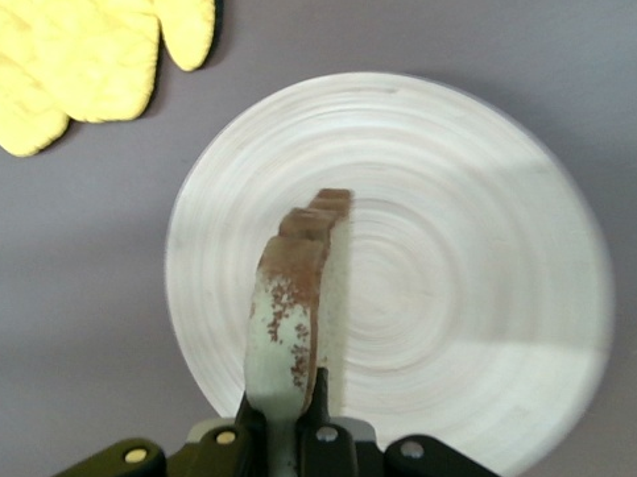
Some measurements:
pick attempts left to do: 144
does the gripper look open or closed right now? the gripper looks closed.
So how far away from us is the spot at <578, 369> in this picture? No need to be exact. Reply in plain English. The spot at <578, 369> is at a depth of 13 in.
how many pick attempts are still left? 144 pick attempts
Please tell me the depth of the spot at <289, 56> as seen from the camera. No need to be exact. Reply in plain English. The camera sees the spot at <289, 56> at a depth of 15 in.
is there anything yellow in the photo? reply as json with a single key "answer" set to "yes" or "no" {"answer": "yes"}
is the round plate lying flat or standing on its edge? the plate is lying flat.
